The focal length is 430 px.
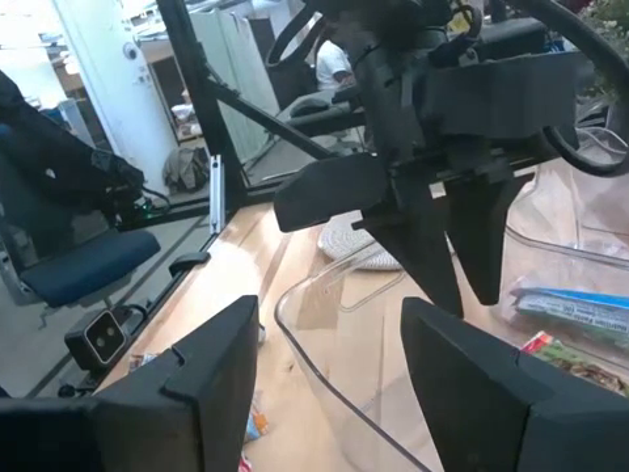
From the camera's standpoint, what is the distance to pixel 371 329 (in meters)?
0.39

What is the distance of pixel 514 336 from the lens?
33.4 cm

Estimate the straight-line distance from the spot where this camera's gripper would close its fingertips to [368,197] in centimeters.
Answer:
9.4

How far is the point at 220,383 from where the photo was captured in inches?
2.70

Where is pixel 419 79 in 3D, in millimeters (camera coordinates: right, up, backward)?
(55, 82, -227)

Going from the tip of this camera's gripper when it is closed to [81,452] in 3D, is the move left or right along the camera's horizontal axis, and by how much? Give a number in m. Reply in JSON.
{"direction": "left", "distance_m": 0.024}

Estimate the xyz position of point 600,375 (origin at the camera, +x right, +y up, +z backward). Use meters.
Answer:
(0.160, -0.078, -0.244)

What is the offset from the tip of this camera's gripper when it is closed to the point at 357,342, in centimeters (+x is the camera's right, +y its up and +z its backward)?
(3.2, -7.4, -26.4)

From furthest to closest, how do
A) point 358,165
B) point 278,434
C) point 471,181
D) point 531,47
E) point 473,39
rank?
point 531,47 > point 278,434 > point 471,181 > point 473,39 > point 358,165

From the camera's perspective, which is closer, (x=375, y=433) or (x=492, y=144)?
(x=492, y=144)

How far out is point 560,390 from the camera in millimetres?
63

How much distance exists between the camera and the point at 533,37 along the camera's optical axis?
1049 mm

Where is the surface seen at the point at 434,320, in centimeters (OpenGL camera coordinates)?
(2.5, -1.8, -9.1)

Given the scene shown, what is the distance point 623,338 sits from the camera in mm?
288

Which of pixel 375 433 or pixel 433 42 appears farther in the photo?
pixel 375 433

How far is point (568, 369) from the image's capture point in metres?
0.26

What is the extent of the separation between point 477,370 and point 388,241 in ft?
0.60

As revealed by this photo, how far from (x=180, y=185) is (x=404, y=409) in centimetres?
446.2

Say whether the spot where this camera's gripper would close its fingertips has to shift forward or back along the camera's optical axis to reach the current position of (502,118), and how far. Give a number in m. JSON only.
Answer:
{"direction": "forward", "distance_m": 0.087}

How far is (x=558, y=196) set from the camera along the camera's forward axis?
45.2 centimetres

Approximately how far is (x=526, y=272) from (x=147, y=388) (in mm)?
406

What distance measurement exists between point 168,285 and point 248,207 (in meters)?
0.27

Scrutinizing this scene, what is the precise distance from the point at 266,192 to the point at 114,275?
117.2 cm

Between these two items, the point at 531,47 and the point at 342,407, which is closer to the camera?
the point at 342,407

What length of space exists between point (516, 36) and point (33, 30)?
524.7 centimetres

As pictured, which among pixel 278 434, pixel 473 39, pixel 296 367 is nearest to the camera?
pixel 473 39

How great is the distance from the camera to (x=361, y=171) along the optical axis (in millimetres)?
193
